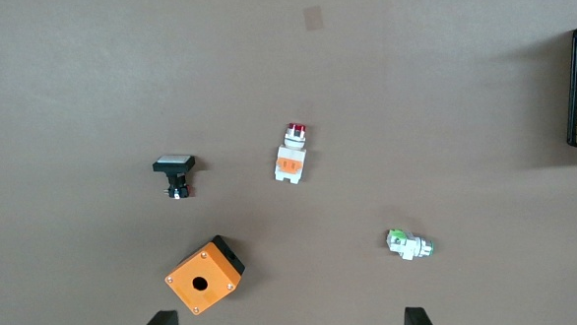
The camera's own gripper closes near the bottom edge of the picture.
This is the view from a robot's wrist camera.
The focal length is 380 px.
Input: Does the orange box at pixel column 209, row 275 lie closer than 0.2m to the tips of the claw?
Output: No
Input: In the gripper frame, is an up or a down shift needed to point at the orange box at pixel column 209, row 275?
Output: Down
